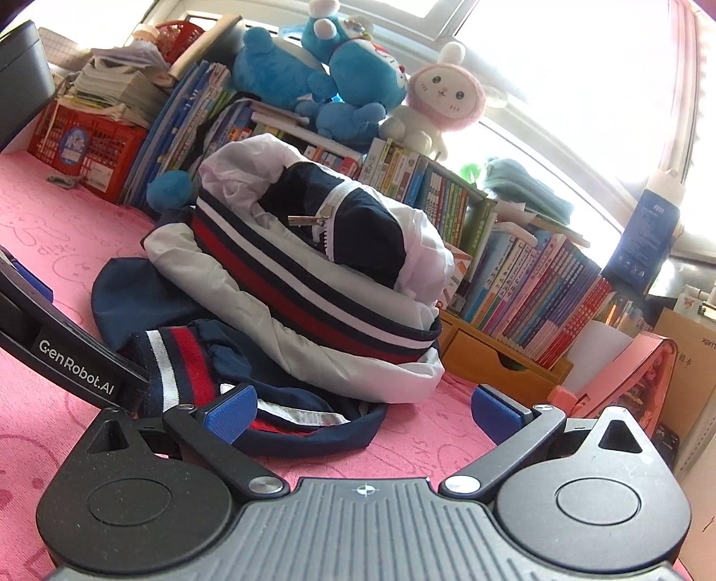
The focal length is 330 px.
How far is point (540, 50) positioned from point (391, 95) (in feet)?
1.593

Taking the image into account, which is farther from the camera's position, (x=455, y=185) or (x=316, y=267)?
(x=455, y=185)

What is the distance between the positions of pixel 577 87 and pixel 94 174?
106.7 centimetres

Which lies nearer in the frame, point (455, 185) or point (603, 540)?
point (603, 540)

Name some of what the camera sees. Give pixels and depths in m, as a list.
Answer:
- wooden drawer box [492,358]: 0.519 m
- pink box [627,380]: 0.351 m

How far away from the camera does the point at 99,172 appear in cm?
41.4

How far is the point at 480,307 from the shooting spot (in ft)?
1.746

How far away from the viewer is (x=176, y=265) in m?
0.246

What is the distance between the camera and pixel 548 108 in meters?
0.585

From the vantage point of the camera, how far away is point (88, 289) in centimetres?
21.3

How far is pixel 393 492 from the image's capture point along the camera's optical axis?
0.055 metres

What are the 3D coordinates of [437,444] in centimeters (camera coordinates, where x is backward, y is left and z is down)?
(-30.1, -6.9, 13.0)

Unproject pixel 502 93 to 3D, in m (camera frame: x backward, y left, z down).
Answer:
(-0.566, -0.292, -0.461)

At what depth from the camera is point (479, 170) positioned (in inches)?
22.48

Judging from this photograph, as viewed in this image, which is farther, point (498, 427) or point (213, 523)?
point (498, 427)

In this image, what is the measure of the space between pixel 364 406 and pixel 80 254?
319mm

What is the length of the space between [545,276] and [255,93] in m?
0.592

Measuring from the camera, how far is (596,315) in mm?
535
